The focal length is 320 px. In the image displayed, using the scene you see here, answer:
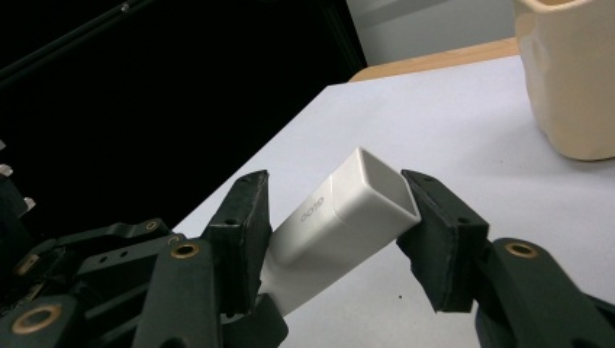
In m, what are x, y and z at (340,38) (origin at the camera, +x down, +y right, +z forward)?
(-0.610, 0.150, 1.418)

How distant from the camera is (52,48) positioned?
0.897m

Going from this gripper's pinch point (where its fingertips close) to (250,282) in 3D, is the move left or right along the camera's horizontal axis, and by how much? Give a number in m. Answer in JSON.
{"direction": "left", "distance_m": 0.022}

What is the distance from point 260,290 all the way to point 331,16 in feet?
4.844

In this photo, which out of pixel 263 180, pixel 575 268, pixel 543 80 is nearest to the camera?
pixel 263 180

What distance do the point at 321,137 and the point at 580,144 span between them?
305 mm

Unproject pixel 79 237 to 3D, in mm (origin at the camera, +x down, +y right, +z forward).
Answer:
(30, -107, 147)

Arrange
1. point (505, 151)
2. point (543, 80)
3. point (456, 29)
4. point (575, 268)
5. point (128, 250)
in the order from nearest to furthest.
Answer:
point (128, 250) → point (575, 268) → point (543, 80) → point (505, 151) → point (456, 29)

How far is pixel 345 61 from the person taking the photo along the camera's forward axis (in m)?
1.477

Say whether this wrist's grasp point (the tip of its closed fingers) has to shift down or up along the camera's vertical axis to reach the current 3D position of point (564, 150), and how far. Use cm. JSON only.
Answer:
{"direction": "up", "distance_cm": 2.2}

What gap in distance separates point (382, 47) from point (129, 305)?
1805 millimetres

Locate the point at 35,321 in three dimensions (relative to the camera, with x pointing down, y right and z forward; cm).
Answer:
(2.5, -4.6, 5.3)

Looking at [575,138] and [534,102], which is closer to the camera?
[575,138]

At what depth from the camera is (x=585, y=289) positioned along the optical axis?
157mm

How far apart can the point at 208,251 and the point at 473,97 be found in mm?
345

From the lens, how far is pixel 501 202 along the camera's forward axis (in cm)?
21.9

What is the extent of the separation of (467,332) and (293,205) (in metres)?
0.219

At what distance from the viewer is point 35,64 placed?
34.44 inches

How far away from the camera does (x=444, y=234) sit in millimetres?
68

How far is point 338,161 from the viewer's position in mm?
378

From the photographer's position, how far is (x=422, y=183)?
8.4 cm

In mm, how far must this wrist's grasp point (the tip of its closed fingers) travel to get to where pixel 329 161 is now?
278

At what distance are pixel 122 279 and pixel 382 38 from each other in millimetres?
1745

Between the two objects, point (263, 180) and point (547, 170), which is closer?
point (263, 180)

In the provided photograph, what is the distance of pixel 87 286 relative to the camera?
0.132m

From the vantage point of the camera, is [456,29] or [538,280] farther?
[456,29]

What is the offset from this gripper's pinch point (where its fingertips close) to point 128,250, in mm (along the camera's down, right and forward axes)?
(27, -87, 24)
